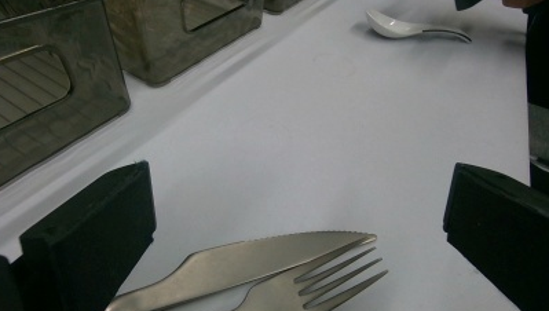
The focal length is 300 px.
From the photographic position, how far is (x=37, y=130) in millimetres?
158

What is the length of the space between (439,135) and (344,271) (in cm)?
14.1

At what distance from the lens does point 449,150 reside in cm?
21.9

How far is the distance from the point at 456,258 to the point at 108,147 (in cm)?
21.3

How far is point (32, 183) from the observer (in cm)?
16.3

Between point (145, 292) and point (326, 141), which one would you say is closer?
point (145, 292)

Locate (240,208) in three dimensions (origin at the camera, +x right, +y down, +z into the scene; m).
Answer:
(-0.019, 0.030, 0.168)

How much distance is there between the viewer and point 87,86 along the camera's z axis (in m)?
0.171

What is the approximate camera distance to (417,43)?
330 millimetres

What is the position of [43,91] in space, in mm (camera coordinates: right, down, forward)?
(-162, -45, 206)

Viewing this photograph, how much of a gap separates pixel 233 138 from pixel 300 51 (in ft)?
0.446

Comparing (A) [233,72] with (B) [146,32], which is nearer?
(B) [146,32]

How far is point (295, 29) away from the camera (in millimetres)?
320

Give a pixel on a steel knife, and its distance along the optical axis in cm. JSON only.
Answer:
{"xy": [256, 262], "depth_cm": 14.7}

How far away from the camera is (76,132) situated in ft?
0.590

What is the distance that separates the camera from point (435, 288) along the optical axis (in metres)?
0.150

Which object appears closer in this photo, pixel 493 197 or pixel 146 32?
pixel 493 197

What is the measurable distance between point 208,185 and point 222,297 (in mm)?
64
